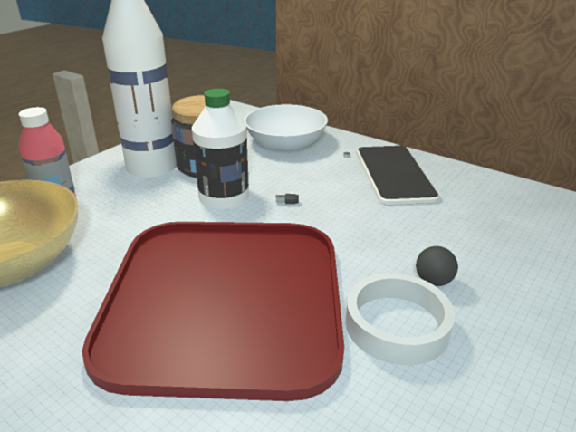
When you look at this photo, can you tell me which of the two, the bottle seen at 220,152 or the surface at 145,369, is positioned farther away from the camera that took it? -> the bottle seen at 220,152
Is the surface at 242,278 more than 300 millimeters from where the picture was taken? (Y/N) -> Y
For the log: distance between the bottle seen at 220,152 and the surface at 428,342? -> around 318 millimeters
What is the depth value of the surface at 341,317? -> around 484 millimeters
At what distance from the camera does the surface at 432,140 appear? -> around 961 millimeters
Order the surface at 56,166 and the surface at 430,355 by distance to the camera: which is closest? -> the surface at 430,355
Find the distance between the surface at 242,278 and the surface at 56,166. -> around 277 millimeters
